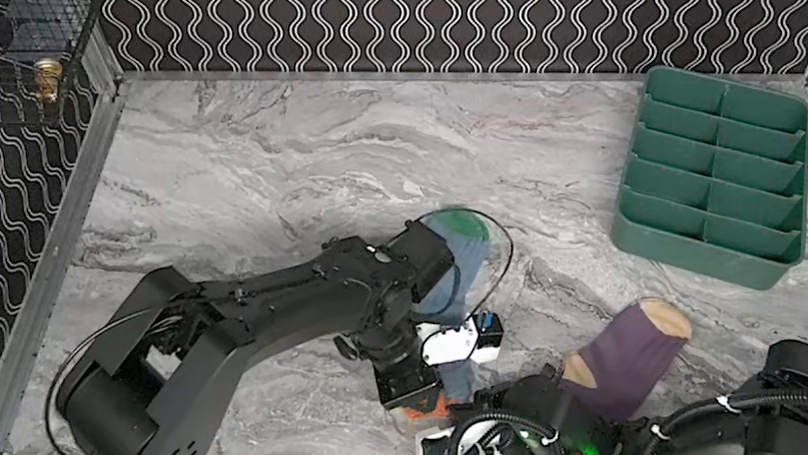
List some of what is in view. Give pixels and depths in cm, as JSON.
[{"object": "black wire basket", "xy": [2, 12], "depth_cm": 93.6}, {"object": "small brass object", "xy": [49, 71], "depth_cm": 82.9}]
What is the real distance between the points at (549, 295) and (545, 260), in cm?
5.2
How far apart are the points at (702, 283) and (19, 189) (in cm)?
93.0
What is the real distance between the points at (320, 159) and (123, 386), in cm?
65.2
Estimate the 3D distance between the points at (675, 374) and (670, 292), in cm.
11.3
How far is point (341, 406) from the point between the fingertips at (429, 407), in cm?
10.5
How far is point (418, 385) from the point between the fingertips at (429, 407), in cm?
10.7
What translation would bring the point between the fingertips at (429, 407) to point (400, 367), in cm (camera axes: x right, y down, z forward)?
-3.0, -7.3, -9.3
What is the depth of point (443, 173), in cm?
111.1
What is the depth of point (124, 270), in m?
1.011
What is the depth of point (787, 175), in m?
1.035
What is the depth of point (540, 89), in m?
1.221
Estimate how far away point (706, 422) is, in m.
0.572
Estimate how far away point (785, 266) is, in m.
0.924
